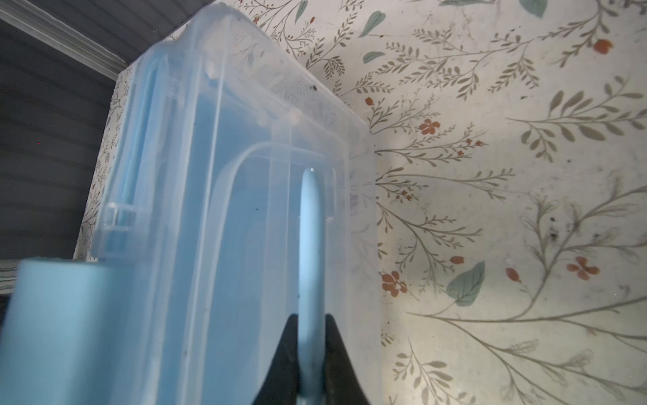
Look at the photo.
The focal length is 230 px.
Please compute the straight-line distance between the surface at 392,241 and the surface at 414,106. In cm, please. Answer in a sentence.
Going straight from the surface at 392,241 to the surface at 414,106 covers 11.4 cm.

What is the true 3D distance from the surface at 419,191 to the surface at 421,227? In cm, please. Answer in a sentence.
The 3D distance between the surface at 419,191 and the surface at 421,227 comes to 2.8 cm.

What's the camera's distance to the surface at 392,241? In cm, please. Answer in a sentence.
The distance between the lens and the surface at 392,241 is 19.0 cm.

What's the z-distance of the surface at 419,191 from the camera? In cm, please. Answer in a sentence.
From where the picture was taken, the surface at 419,191 is about 18.7 cm away.

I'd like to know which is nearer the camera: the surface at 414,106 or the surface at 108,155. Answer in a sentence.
Between the surface at 108,155 and the surface at 414,106, the nearer to the camera turns out to be the surface at 414,106.

